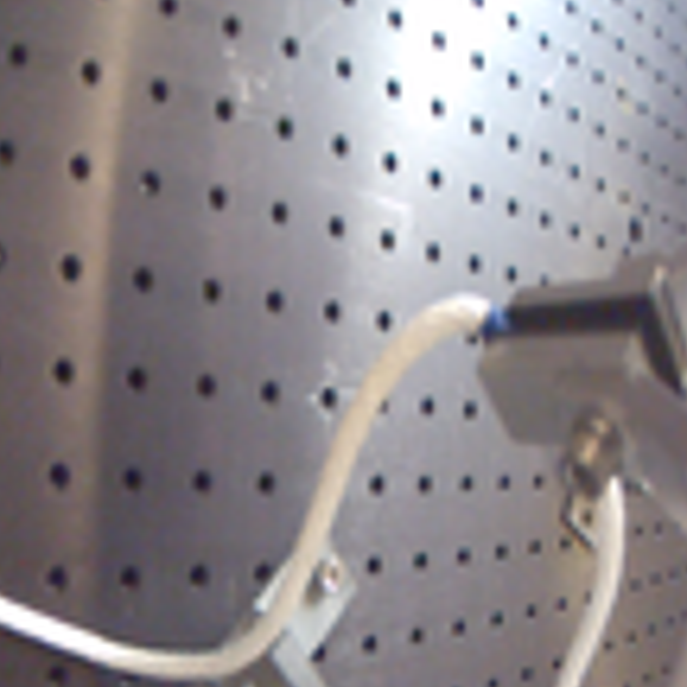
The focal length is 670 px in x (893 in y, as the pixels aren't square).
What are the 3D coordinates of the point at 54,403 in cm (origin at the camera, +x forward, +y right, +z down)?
(19.7, -9.1, 1.4)

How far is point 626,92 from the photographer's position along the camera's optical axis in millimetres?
380

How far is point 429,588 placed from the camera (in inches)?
11.00

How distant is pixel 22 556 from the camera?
0.619ft

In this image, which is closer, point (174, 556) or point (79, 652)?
point (79, 652)

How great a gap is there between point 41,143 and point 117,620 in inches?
4.67

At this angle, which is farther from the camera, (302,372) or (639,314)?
(302,372)

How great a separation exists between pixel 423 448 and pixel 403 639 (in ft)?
0.202

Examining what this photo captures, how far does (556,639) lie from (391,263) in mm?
179

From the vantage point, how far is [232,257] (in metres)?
0.233

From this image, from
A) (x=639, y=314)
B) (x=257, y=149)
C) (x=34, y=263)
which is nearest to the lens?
(x=639, y=314)

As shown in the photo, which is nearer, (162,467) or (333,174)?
(162,467)

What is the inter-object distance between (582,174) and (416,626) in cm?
20.3

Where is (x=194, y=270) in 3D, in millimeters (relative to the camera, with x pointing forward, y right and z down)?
(225, -51, -19)

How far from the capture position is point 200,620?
222mm

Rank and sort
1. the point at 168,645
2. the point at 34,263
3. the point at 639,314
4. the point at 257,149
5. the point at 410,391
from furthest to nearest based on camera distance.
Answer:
the point at 410,391 → the point at 257,149 → the point at 168,645 → the point at 34,263 → the point at 639,314

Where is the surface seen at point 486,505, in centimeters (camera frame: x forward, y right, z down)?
(29.9, 6.6, 5.6)

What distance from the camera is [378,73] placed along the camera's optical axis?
27.1 cm

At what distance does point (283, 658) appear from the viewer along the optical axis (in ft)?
0.678

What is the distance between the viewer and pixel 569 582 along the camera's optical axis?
334mm

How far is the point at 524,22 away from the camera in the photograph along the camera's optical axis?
0.325 m

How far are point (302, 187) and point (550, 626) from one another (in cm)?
21.1
